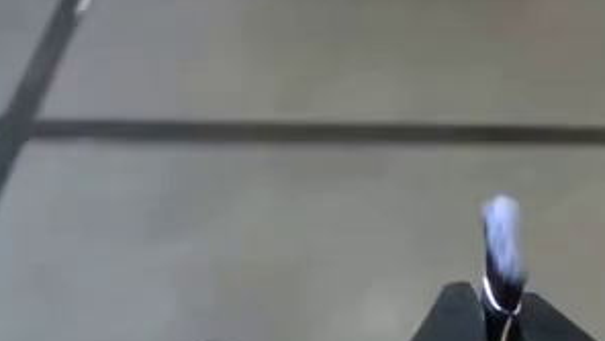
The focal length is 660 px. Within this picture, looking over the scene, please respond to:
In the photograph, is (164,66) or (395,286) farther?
(164,66)

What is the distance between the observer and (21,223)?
1515 millimetres

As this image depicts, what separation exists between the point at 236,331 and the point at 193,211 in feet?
1.063

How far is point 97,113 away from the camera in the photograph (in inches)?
68.75

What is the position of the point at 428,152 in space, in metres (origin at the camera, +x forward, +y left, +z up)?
(1.614, -0.312, 0.045)

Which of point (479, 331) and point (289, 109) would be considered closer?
point (479, 331)

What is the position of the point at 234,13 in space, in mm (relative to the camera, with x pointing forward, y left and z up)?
(2027, 184, 454)

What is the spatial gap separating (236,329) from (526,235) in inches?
25.80

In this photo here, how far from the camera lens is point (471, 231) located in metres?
1.443

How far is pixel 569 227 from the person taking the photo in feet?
4.727

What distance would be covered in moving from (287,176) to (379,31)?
2.045 feet

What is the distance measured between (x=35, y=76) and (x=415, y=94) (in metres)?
0.963

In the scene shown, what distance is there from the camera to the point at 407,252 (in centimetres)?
141.2

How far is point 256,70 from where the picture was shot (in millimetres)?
1847

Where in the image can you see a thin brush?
[497, 248]

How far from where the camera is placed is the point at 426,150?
63.77 inches

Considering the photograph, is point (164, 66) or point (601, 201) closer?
point (601, 201)

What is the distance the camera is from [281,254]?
4.686 feet
